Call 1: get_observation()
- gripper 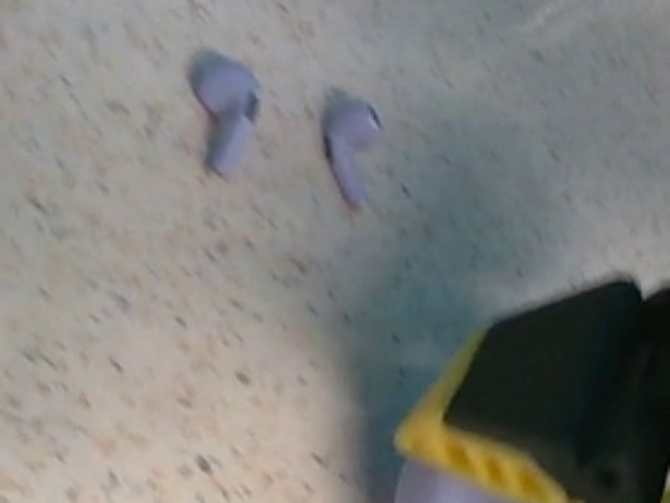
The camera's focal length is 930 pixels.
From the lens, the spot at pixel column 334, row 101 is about 297 mm away.
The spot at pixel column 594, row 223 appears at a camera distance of 398 mm.
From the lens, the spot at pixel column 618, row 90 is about 444 mm away.
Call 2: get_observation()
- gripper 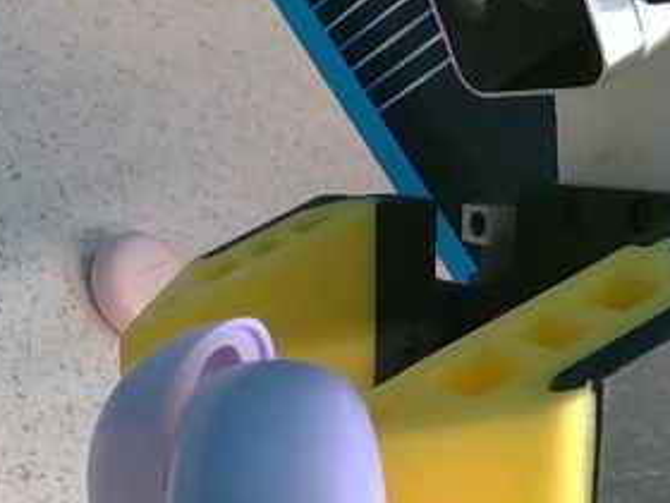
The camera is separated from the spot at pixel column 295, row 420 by 81 mm.
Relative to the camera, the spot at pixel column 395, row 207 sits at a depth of 199 mm.
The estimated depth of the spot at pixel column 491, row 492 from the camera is 105 mm.
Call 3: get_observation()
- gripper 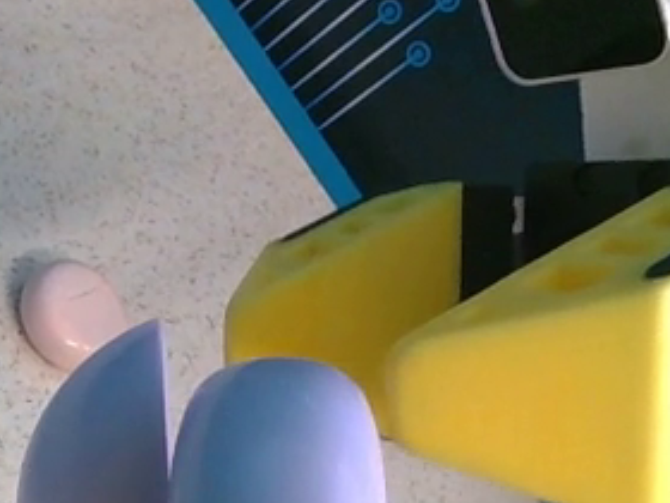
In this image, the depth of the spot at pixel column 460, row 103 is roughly 676 mm.
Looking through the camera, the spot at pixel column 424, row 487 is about 554 mm away.
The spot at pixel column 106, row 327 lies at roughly 389 mm from the camera.
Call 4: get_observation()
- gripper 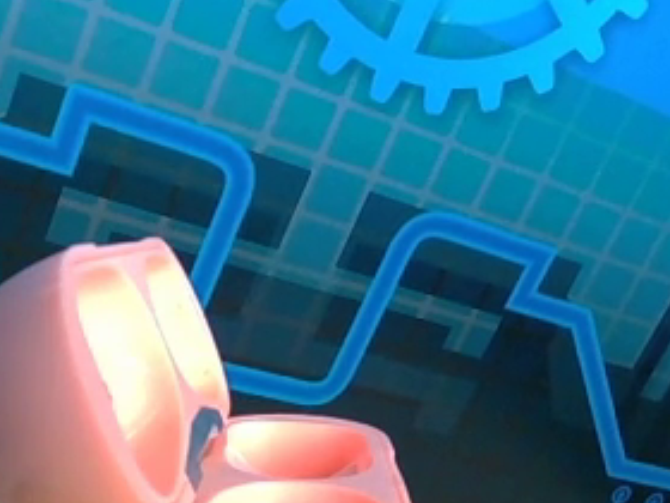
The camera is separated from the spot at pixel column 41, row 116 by 487 mm.
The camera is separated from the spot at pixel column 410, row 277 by 607 mm.
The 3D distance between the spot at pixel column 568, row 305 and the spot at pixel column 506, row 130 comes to 145 mm.
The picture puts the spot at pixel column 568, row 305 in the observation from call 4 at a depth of 661 mm.
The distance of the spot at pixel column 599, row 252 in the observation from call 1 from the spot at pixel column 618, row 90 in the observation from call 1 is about 92 mm.
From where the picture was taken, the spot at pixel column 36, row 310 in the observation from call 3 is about 371 mm away.
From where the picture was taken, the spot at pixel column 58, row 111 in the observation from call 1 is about 224 mm away.
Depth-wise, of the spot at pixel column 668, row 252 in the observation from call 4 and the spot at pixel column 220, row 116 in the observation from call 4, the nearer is the spot at pixel column 220, row 116 in the observation from call 4.
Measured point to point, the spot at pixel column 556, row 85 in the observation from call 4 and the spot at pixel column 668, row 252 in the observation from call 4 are 166 mm apart.
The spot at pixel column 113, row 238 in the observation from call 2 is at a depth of 412 mm.
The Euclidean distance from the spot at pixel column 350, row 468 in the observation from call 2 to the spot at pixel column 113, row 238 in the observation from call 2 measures 347 mm.
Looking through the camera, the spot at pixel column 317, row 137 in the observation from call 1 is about 287 mm away.
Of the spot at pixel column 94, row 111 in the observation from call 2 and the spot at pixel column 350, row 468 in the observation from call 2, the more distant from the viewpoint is the spot at pixel column 94, row 111 in the observation from call 2.
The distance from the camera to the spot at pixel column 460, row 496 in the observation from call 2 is 106 mm.
